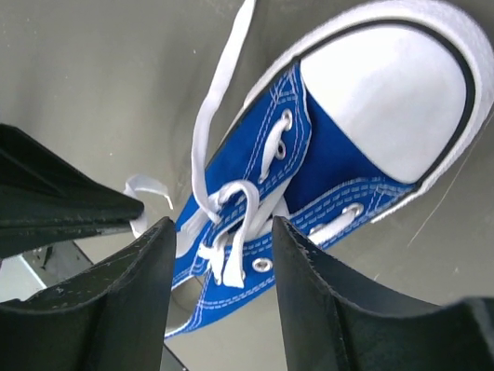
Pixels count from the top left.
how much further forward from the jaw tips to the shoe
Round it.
Approx. 3 centimetres

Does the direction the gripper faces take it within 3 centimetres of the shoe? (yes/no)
No

